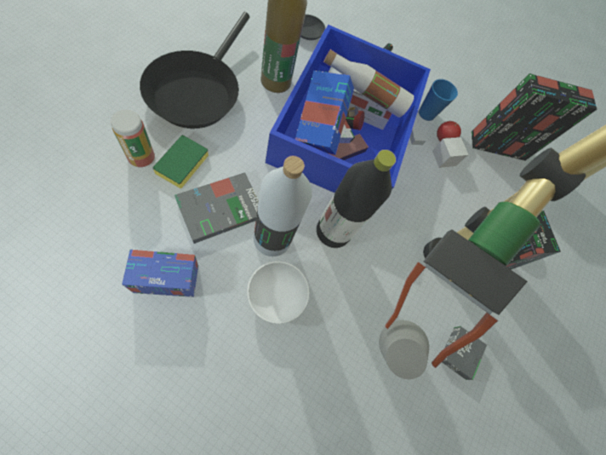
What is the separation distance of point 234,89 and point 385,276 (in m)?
0.611

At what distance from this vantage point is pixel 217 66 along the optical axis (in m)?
0.913

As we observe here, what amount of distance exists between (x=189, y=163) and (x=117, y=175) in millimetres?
164

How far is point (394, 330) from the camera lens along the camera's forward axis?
0.543m

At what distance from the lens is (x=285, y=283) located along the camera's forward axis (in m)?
0.747

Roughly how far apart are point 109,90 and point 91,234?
39.0cm

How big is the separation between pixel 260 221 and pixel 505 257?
0.402 metres

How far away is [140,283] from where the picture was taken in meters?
0.621

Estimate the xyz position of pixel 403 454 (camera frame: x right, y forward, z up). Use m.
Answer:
(0.196, 0.666, -0.445)

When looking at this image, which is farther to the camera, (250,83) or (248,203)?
(250,83)

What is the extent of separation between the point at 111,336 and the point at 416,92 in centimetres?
92.1

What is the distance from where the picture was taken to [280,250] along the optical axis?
0.735 metres

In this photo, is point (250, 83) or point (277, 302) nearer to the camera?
point (277, 302)

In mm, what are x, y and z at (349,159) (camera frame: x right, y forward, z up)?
(122, 909, 179)

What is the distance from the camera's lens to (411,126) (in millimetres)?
836

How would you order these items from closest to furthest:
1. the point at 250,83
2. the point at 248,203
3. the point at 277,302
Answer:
the point at 277,302
the point at 248,203
the point at 250,83

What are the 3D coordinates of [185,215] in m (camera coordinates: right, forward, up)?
(-0.259, 0.745, 0.027)

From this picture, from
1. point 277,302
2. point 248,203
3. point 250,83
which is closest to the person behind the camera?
point 277,302

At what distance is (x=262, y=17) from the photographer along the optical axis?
105.7 centimetres

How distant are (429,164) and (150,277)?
0.762 metres

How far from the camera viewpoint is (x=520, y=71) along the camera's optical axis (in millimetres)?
1187

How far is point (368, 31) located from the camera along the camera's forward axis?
112.3 cm
